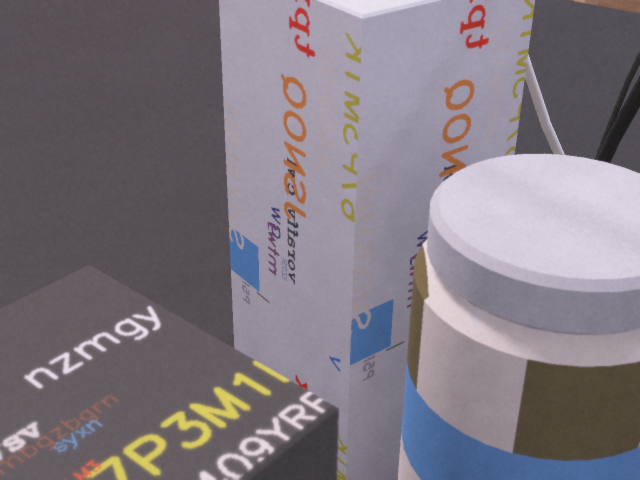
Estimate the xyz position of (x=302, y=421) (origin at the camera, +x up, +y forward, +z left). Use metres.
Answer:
(-0.028, 0.146, 0.003)

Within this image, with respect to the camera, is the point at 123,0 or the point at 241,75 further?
the point at 123,0

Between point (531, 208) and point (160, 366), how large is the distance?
0.361 ft

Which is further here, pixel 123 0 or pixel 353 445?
pixel 123 0

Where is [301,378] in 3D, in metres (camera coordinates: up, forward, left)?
(-0.048, 0.327, 0.006)

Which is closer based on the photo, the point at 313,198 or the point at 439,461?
the point at 439,461

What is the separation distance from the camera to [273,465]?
0.140 metres

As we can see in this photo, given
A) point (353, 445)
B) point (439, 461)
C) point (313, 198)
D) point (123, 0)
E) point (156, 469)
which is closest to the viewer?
point (156, 469)

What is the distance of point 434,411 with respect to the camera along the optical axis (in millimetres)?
237

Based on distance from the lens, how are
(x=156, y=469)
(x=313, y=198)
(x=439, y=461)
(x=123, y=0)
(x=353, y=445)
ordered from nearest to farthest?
(x=156, y=469)
(x=439, y=461)
(x=313, y=198)
(x=353, y=445)
(x=123, y=0)

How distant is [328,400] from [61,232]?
0.249m

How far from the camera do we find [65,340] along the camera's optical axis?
6.40 inches

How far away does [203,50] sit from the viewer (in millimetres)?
760

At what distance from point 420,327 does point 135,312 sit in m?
0.088

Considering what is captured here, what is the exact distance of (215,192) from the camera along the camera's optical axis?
0.553m

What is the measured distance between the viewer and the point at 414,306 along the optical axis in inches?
9.40

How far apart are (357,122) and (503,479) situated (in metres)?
0.100

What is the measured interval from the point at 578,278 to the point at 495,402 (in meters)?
0.038

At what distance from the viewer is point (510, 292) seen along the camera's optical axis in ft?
0.681

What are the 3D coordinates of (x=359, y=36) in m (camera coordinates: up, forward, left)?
(0.053, 0.243, -0.010)

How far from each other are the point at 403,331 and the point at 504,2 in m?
0.109

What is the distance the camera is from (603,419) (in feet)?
0.712

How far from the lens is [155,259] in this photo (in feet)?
1.606
